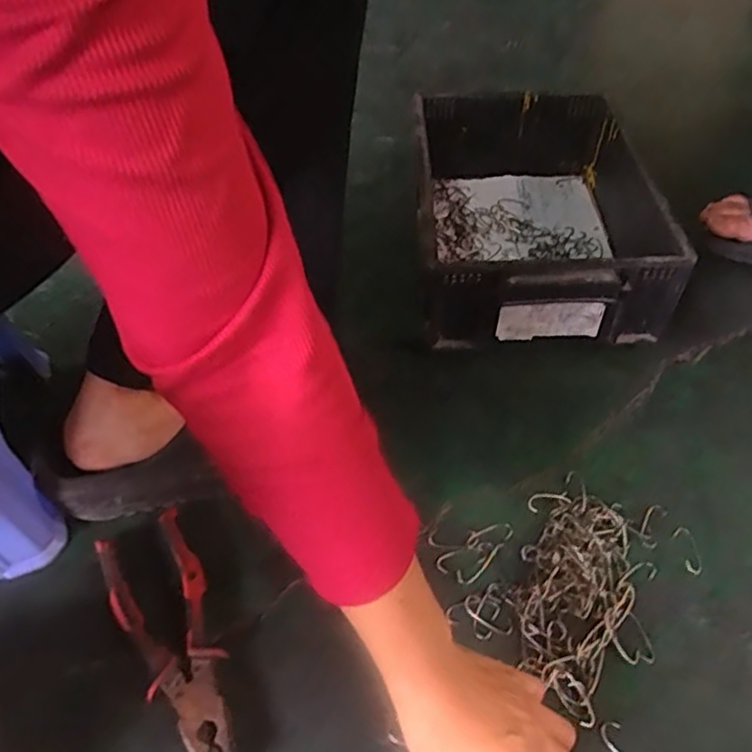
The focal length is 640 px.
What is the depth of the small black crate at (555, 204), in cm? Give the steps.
Opposite edges: (419, 252), (695, 252)
Physical size ≈ 31.3 cm
Size in pixels = 695 − 419 = 276 px
Depth = focal length × physical size ÷ size in pixels = 640 × 31.3 ÷ 276 = 72.6 cm
